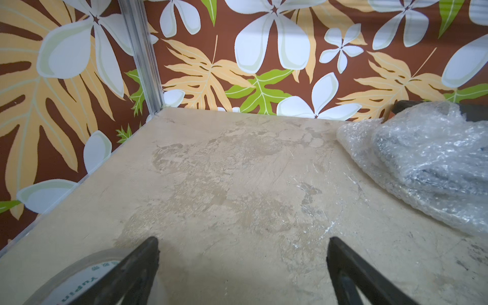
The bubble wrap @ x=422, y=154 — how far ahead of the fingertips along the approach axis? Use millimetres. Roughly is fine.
138 millimetres

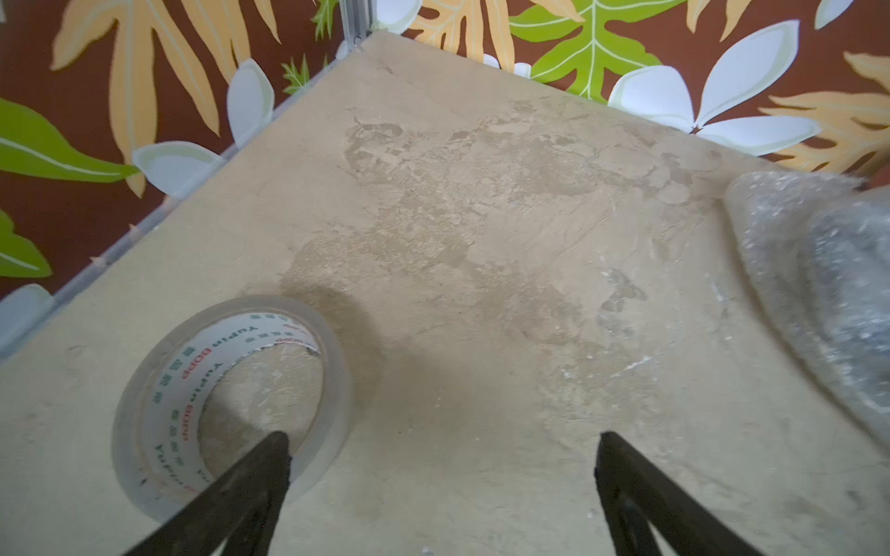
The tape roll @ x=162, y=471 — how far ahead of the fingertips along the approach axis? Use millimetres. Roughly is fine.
18 millimetres

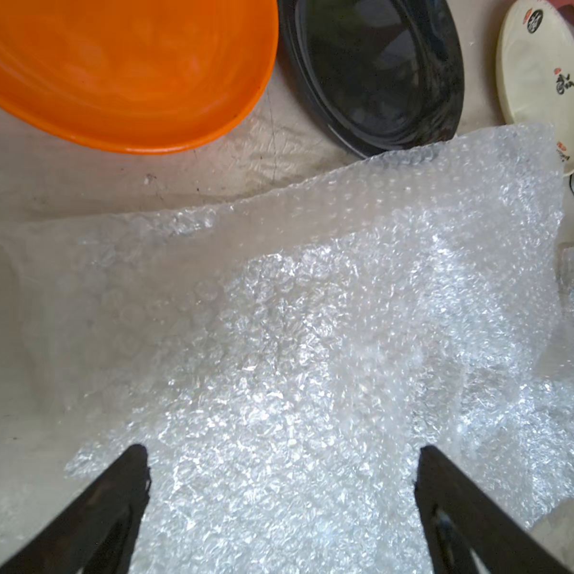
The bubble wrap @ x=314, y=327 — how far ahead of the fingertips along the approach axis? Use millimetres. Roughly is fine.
95 millimetres

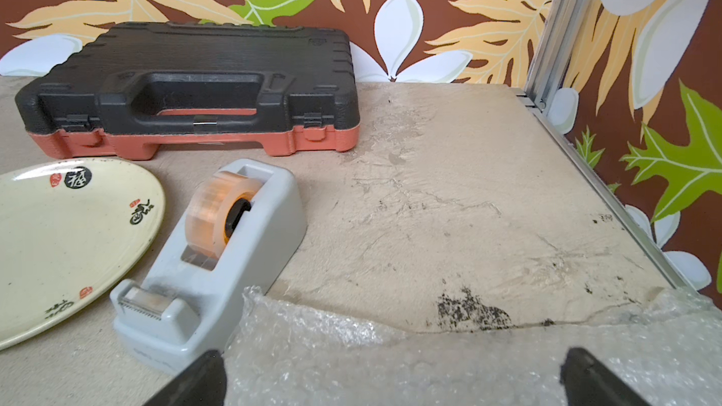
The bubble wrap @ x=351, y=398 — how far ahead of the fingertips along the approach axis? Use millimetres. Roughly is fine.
47 millimetres

